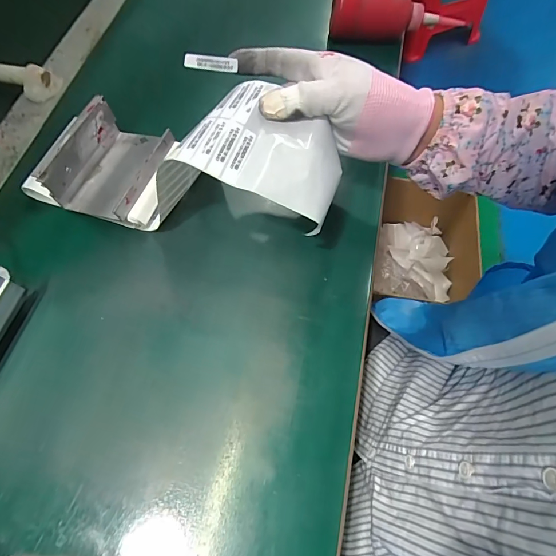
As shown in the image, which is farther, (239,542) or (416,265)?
(416,265)

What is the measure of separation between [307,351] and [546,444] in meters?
0.172

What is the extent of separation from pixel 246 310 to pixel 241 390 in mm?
70

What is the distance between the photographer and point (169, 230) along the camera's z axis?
376 mm

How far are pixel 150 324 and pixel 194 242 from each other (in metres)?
0.089

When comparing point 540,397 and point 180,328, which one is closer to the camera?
point 540,397

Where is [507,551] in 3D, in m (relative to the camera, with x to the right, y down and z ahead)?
(0.136, 0.162, 0.221)

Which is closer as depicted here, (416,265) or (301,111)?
(301,111)

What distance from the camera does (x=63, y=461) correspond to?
29.2cm

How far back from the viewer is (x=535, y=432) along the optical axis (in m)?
0.232

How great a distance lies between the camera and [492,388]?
0.295 m

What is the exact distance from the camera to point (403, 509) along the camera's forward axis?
32.4 centimetres

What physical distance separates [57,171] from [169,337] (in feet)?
0.637

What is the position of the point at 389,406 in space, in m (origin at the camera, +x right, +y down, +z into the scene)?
(0.127, 0.148, 0.428)

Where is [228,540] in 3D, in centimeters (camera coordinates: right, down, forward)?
(-3.5, 18.7, 26.7)

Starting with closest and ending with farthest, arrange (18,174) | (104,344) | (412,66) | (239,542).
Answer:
(239,542)
(104,344)
(18,174)
(412,66)

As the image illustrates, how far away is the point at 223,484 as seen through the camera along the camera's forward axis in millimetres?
282

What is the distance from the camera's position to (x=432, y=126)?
294 mm

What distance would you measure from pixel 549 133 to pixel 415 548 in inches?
13.76

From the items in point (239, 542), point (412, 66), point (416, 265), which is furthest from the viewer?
point (412, 66)

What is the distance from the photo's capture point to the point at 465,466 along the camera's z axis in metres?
0.270

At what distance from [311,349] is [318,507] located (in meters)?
0.118

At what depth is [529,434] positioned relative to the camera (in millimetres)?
235
